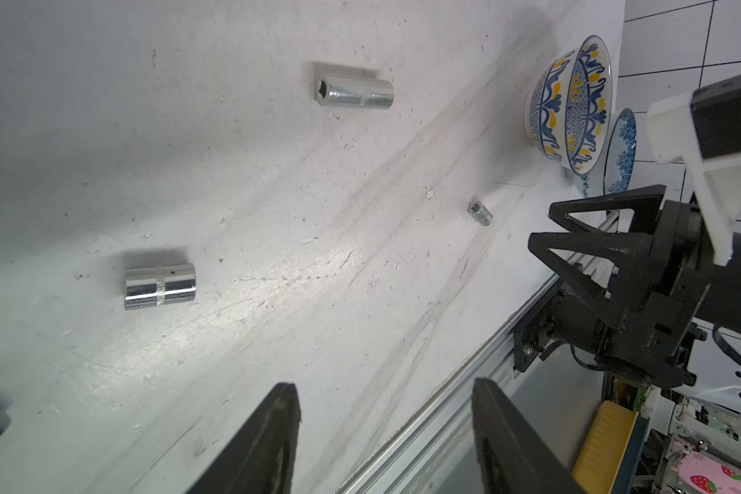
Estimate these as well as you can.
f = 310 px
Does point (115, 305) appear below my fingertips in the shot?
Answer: No
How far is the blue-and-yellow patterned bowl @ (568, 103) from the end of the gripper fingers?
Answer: About 28.9 centimetres
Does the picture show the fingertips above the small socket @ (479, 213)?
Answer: No
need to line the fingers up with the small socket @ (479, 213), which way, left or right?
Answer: Right
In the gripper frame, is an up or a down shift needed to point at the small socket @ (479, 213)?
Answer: Down
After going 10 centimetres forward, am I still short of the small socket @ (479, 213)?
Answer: Yes
